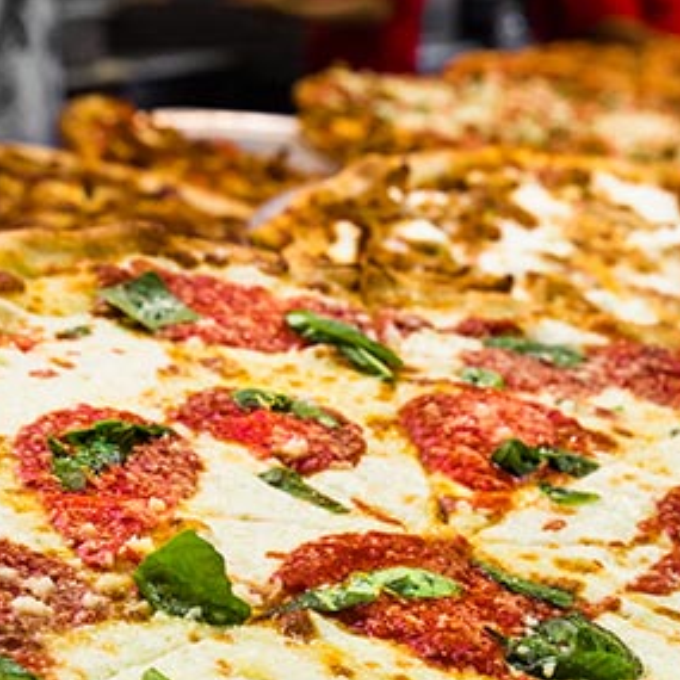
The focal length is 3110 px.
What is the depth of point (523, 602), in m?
1.034
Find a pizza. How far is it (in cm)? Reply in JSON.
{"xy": [626, 251], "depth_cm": 155.1}
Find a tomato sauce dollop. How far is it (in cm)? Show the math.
Position in the image: (110, 487)
Edges: (15, 464), (189, 497)
Apparent span = sqrt((189 - 15)^2 + (497 - 464)^2) = 177 px
Physical span ≈ 6.0 cm
Distance = focal length * physical span / apparent span = 3110 * 6.0 / 177 = 105.4 cm
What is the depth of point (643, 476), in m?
1.130
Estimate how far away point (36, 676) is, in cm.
95.4
